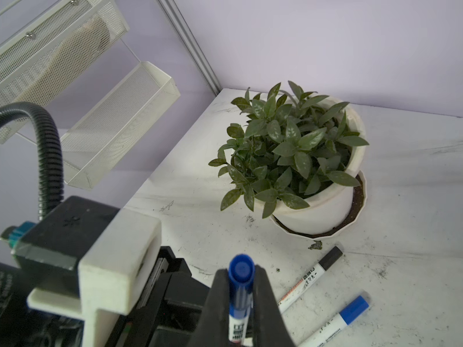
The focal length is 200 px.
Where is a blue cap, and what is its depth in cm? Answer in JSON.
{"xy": [358, 305], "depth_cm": 23.5}
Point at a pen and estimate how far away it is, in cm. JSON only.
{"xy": [328, 260], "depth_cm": 27.4}
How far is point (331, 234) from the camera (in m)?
0.288
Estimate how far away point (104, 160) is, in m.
0.457
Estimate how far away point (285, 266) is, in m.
0.306
